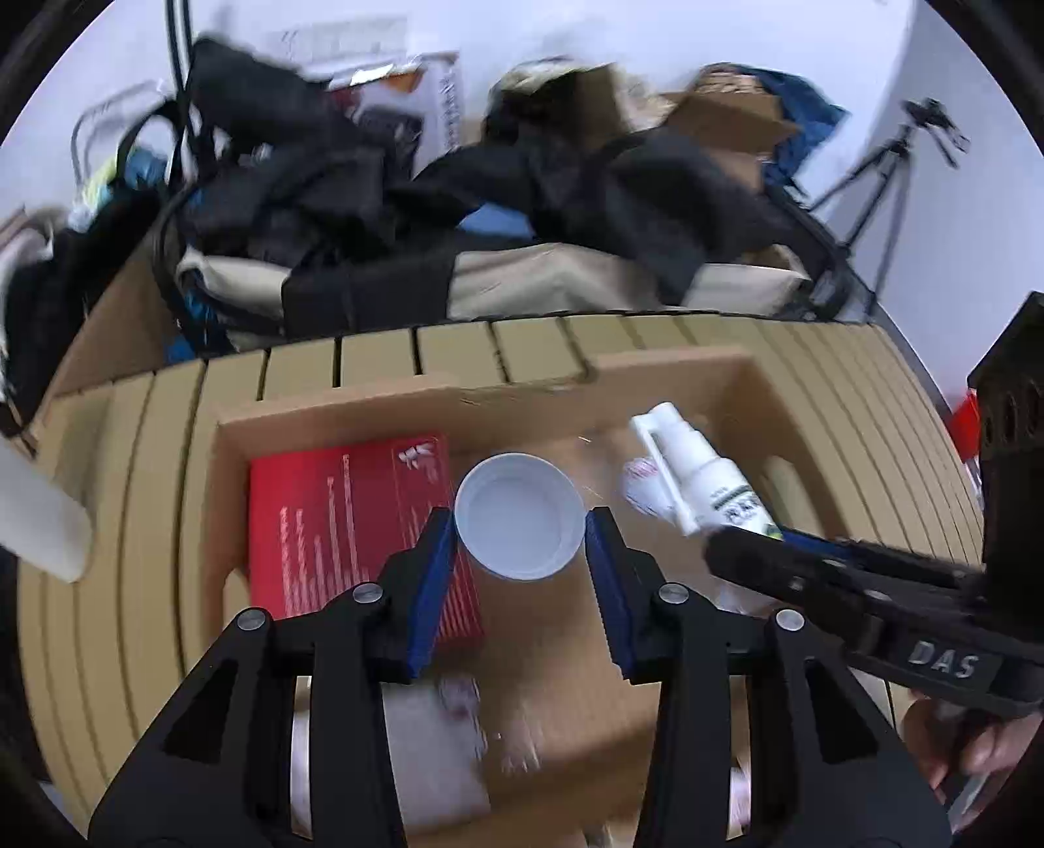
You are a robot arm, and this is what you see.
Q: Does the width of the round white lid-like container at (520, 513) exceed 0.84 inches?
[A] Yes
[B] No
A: A
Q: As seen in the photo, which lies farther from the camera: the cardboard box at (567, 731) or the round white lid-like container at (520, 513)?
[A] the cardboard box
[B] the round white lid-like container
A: A
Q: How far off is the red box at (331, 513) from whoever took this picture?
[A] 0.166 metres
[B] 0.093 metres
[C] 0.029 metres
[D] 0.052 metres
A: A
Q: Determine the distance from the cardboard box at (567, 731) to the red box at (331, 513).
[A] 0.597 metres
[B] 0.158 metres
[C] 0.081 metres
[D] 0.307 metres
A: B
